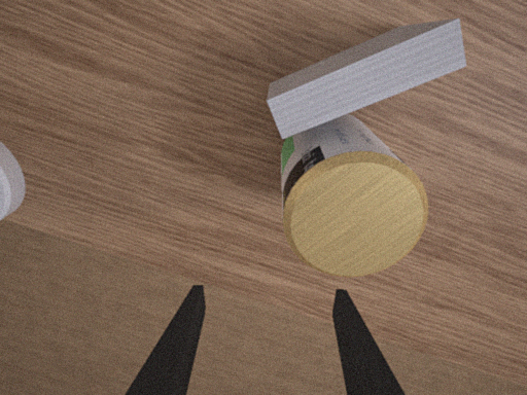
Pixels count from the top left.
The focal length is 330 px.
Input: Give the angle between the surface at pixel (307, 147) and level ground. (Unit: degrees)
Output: about 90 deg
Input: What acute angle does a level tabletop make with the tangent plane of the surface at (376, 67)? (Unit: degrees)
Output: about 0 deg
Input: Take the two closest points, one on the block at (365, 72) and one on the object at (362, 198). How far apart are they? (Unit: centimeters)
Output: about 1.0 centimetres
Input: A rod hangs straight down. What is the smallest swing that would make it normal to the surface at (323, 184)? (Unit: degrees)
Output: about 0 deg
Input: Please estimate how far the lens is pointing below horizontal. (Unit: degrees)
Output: about 65 deg
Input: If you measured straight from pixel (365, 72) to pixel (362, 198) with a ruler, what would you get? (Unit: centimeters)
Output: about 6.3 centimetres
